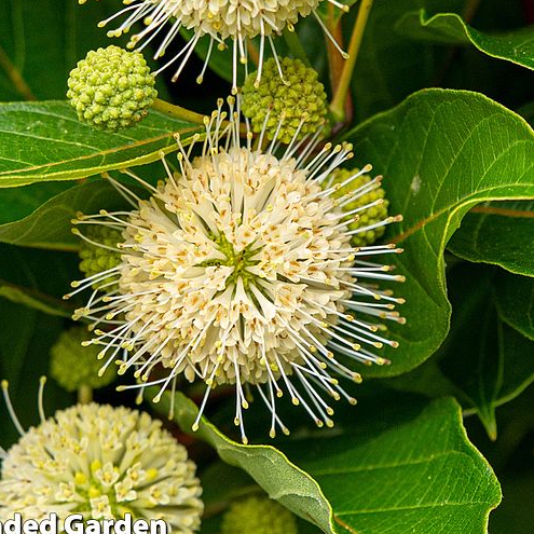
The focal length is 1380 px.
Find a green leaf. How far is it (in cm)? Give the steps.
Position in the image: (384, 489)
Endpoints: (161, 401), (484, 531)
Size in pixels = √((484 - 161)² + (531 - 401)²) = 348 px
Physical size ≈ 3.9 cm
Depth = focal length × physical size / size in pixels = 1380 × 3.9 / 348 = 15.5 cm
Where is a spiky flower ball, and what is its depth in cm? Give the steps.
Position in the image: (243, 277)
Endpoints: (78, 226), (401, 319)
Size in pixels = √((401 - 78)² + (319 - 226)²) = 336 px
Physical size ≈ 3.8 cm
Depth = focal length × physical size / size in pixels = 1380 × 3.8 / 336 = 15.6 cm
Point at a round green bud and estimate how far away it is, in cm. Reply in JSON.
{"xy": [111, 87], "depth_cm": 14.8}
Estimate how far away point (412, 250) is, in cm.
15.9
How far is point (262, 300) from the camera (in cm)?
15.4
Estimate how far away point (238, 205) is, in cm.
15.5
